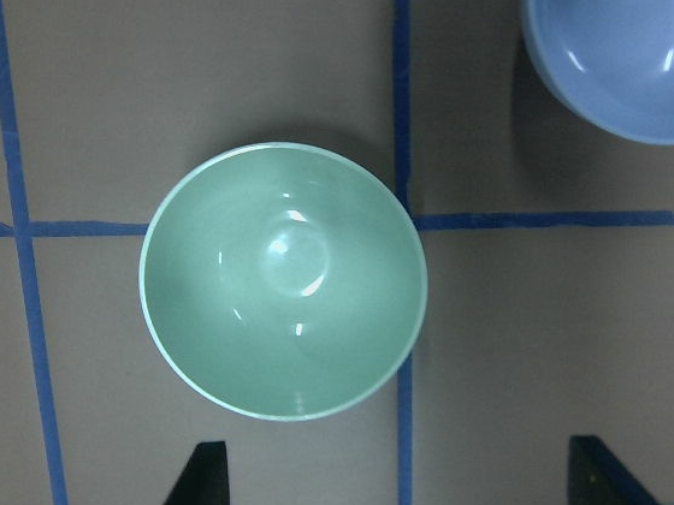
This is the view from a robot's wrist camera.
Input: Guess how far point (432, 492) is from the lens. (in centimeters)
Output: 38.9 centimeters
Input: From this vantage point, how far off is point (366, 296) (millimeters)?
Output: 344 millimeters
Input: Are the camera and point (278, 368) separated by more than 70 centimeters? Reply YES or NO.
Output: NO
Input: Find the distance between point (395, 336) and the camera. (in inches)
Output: 12.4 inches
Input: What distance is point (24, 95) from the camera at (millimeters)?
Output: 330 millimeters
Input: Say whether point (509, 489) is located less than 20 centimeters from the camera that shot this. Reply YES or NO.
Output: NO
